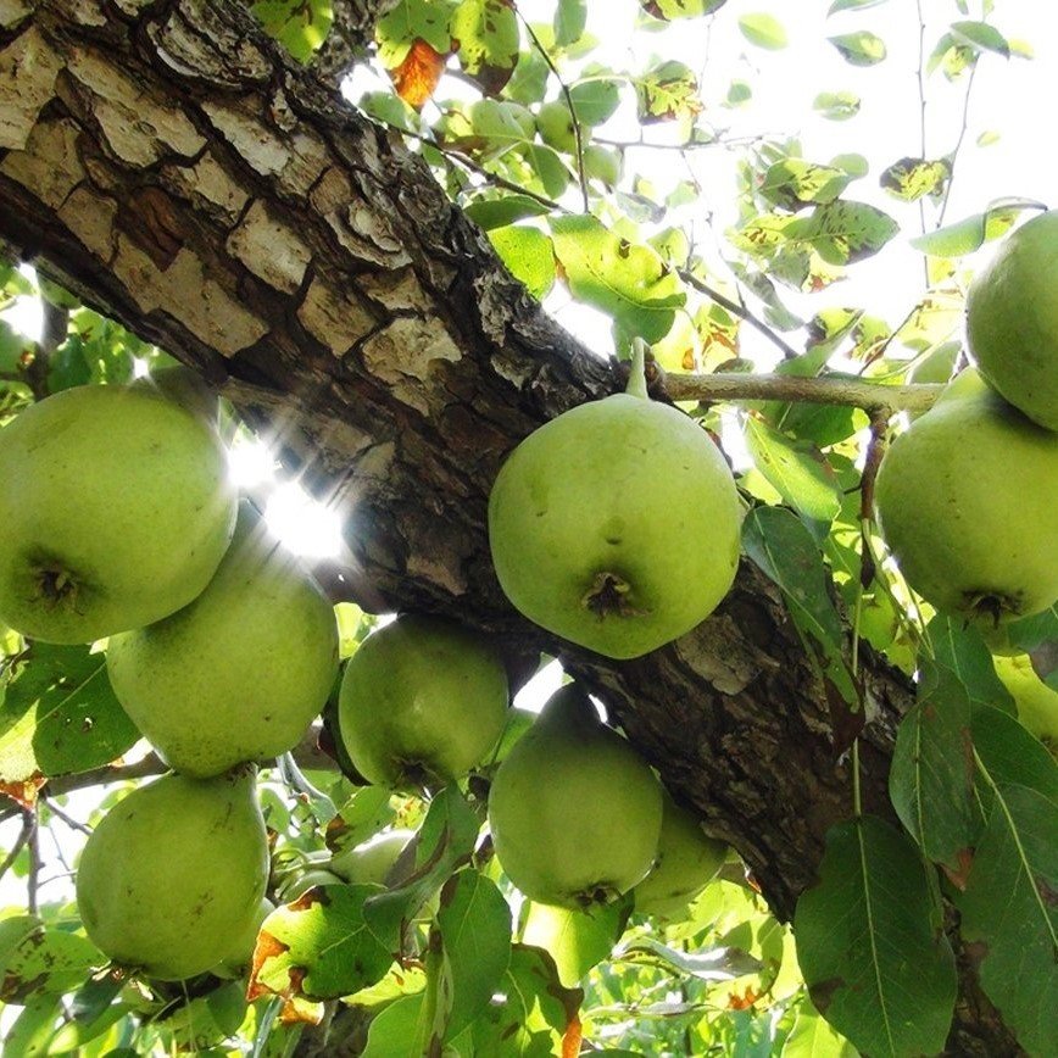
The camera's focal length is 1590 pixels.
| estimated width of the green pear @ (616, 524) | 0.072 m. |
| depth at the thin twig @ (801, 391) | 0.529 m. |
| range to the green pear @ (616, 524) | 0.443 m. |
| the yellowing leaf @ (418, 73) z-depth | 0.764 m. |
